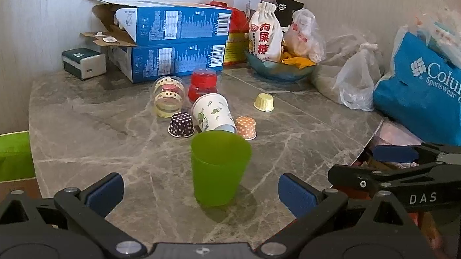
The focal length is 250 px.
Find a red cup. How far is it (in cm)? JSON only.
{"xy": [203, 83], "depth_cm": 53.6}
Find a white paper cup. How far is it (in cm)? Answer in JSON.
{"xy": [213, 113], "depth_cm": 41.3}
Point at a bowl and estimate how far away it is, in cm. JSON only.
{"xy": [279, 70], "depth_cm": 68.3}
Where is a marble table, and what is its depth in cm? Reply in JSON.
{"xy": [95, 136], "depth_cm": 41.7}
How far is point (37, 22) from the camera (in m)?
0.59
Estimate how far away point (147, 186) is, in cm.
32.9
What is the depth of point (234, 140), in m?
0.31
